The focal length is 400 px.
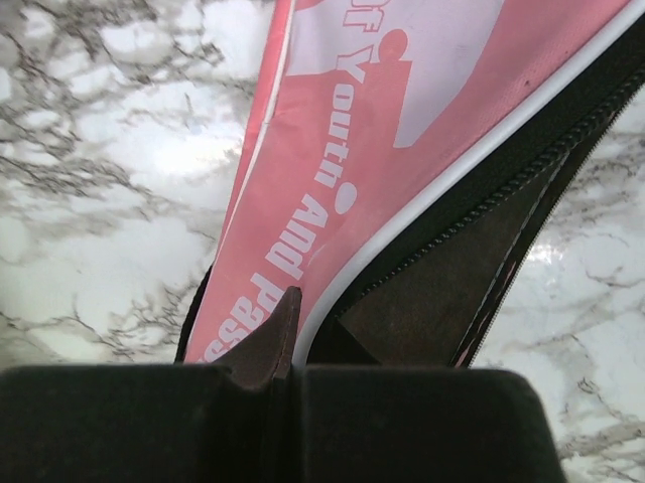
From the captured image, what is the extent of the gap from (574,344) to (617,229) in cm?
7.4

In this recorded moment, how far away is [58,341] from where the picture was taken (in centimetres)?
26.4

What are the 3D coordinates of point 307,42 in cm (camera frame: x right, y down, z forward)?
(-0.9, -10.3, 19.8)

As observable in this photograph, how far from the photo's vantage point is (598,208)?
22.3 cm

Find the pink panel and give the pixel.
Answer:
(333, 172)

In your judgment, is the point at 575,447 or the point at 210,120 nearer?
the point at 210,120

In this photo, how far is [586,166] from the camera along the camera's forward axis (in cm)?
21.8

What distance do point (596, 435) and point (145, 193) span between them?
32.6cm

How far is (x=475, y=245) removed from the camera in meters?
0.197

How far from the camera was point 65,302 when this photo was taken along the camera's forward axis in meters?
0.257

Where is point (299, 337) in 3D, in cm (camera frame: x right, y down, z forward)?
(-0.6, 2.2, 9.7)

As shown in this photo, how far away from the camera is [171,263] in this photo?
0.807 feet

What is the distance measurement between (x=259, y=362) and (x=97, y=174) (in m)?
0.210

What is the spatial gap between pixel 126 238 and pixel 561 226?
261mm

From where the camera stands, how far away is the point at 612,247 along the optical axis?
0.745 feet

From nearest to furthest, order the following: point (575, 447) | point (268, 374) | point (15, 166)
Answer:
point (268, 374), point (15, 166), point (575, 447)

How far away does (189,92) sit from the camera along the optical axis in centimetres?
22.2

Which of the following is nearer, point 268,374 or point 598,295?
point 268,374
